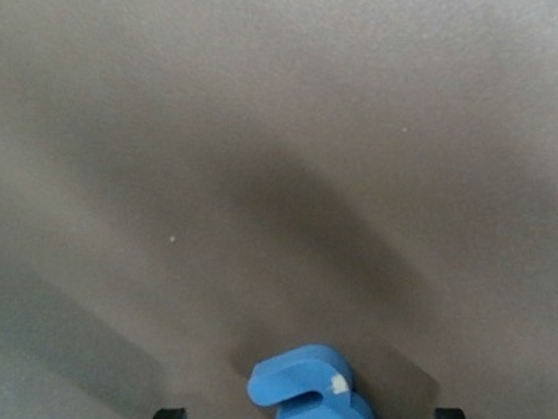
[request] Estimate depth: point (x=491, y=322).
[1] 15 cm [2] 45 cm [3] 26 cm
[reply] [1]
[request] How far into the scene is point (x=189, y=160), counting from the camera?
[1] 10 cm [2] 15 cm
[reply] [2]
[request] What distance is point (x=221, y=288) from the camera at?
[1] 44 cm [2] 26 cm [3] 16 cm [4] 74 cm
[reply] [3]
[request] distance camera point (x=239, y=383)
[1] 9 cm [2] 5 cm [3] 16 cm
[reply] [3]
